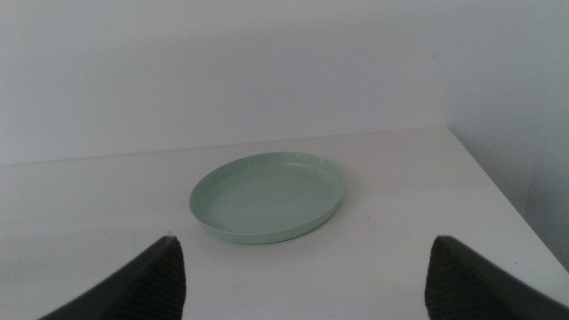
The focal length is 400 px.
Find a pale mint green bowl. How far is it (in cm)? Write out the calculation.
Location: (268, 196)
Edge pixels: (192, 210), (344, 185)
Size in the image = √((344 - 192)² + (210 - 185)²) = 154 px
Real size ≈ 17.8 cm
Depth = focal length × real size / size in the image = 400 × 17.8 / 154 = 46.2 cm
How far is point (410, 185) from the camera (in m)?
0.480
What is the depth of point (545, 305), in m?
0.079
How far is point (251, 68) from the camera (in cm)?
59.1
